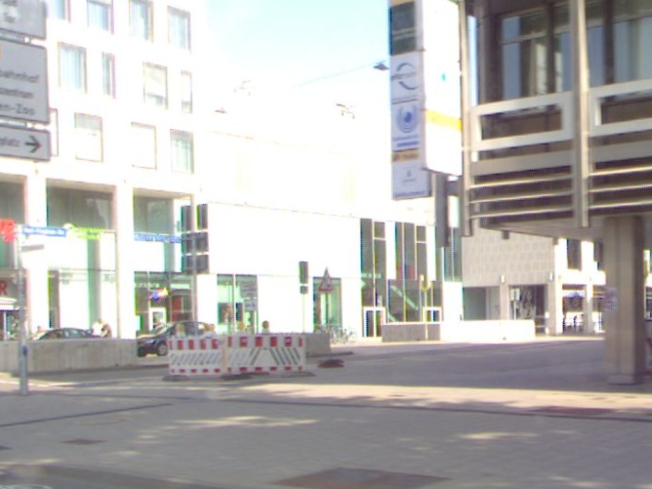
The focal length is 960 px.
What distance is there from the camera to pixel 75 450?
491 inches

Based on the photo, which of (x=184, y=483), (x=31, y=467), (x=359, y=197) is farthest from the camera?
(x=359, y=197)

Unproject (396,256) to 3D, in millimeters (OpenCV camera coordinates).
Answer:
(5878, 929, 78288)

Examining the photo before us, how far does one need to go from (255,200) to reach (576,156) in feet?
174

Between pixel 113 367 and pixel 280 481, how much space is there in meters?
23.7

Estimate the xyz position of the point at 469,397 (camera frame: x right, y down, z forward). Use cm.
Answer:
(252, 256, 1649)

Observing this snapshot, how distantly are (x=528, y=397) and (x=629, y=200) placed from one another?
372 centimetres

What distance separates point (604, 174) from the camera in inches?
640

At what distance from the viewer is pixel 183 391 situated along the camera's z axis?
20522 mm

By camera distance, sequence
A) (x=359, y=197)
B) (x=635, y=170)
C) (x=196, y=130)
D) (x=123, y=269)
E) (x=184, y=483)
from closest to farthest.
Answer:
(x=184, y=483), (x=635, y=170), (x=123, y=269), (x=196, y=130), (x=359, y=197)

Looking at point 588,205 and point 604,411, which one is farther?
point 588,205

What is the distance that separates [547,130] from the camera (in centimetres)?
1829

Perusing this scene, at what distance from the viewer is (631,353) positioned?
56.6 ft

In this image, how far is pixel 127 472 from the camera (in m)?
10.1

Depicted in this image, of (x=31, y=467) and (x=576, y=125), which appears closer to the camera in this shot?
(x=31, y=467)

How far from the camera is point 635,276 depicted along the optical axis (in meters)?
17.5

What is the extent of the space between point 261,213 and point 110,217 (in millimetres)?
11453

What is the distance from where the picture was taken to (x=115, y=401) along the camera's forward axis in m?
18.8

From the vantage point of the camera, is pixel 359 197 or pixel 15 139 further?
pixel 359 197

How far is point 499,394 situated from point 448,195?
5253mm

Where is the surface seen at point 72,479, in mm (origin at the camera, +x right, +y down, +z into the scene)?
(-2572, 2375, 10494)

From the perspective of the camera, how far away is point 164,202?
2507 inches

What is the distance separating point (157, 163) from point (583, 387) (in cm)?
4509
